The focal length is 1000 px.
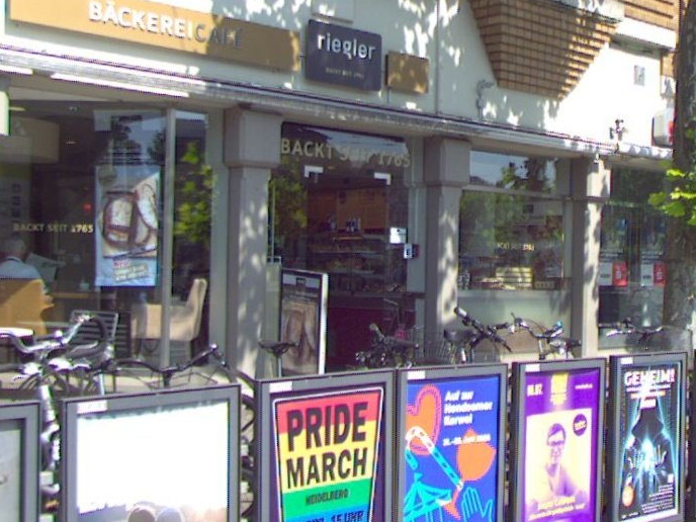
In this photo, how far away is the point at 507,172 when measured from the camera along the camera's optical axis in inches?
513

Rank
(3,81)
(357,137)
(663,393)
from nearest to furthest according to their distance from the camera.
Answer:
(663,393) → (3,81) → (357,137)

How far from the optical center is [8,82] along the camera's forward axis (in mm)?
7710

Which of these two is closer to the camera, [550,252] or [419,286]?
[419,286]

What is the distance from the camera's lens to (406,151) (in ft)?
34.7

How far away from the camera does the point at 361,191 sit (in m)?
15.5

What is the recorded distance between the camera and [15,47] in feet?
25.5

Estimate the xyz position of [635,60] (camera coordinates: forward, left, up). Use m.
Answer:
(12.83, -3.72, 2.48)

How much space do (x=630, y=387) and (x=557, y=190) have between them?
7497 mm

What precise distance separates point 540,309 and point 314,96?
432cm

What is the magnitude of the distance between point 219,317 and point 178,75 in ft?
7.23

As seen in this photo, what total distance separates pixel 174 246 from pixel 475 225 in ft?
18.1

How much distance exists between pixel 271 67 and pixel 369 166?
347 cm

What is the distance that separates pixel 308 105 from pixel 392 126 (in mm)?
1327

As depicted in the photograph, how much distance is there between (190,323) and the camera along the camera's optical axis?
911cm

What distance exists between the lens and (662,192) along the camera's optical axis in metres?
8.03

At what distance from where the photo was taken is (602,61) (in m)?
12.3

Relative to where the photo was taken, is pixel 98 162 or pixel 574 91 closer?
pixel 98 162

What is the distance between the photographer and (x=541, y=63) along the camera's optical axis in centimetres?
1135

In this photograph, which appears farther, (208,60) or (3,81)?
(208,60)

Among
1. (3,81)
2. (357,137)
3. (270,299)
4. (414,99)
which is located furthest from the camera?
(357,137)

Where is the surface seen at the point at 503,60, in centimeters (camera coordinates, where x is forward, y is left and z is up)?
(1099, -171, 212)

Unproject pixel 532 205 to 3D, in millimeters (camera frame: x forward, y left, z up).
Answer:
(12879, -2382, 679)
